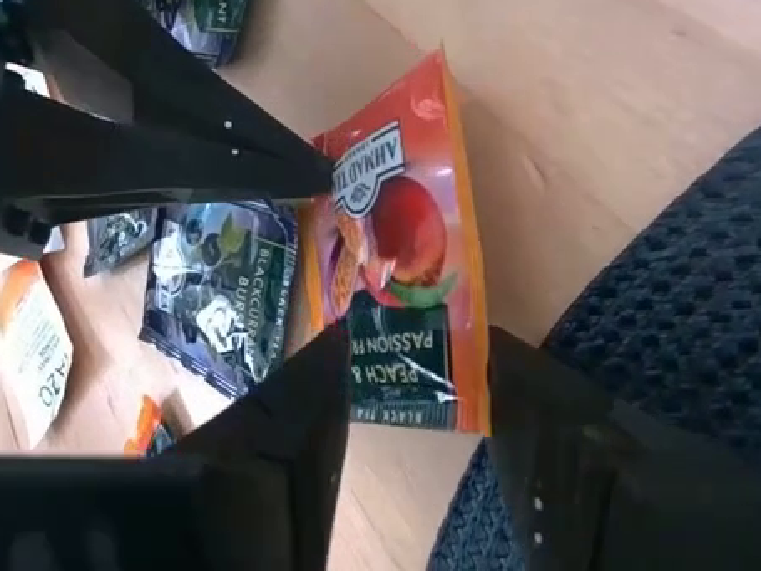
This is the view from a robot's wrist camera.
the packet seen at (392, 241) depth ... 12.9 cm
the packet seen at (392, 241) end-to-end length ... 7.9 cm
